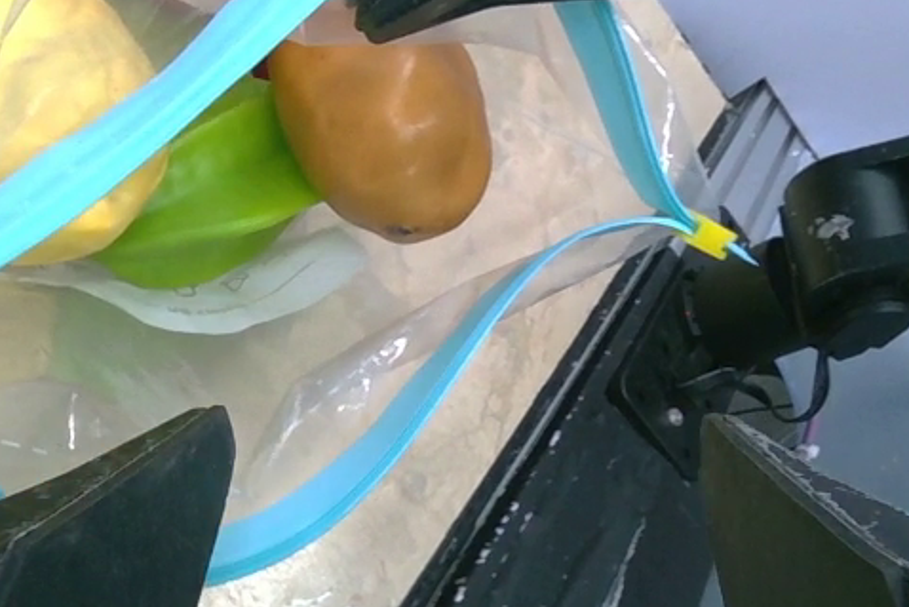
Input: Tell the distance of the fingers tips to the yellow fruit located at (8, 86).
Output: Roughly 128 mm
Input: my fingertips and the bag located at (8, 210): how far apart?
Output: Roughly 80 mm
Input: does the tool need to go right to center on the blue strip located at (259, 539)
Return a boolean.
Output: False
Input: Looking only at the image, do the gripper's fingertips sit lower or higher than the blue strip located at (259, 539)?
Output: Higher
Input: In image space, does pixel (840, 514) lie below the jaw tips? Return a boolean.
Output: True
